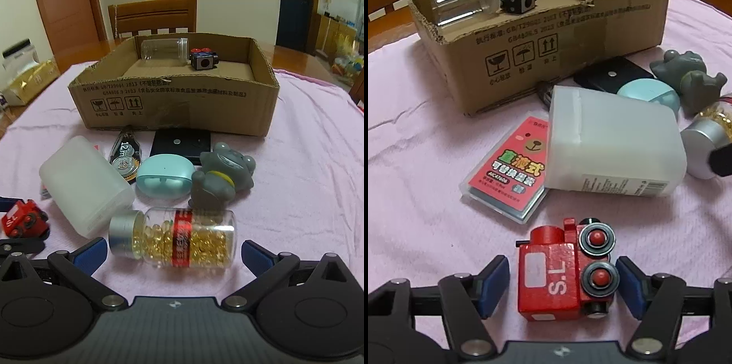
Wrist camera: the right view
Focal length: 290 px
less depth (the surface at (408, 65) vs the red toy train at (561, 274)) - the red toy train at (561, 274)
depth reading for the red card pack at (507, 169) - 0.20 m
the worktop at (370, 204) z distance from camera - 0.19 m
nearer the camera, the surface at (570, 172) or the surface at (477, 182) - the surface at (570, 172)
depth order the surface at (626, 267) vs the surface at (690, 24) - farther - the surface at (690, 24)
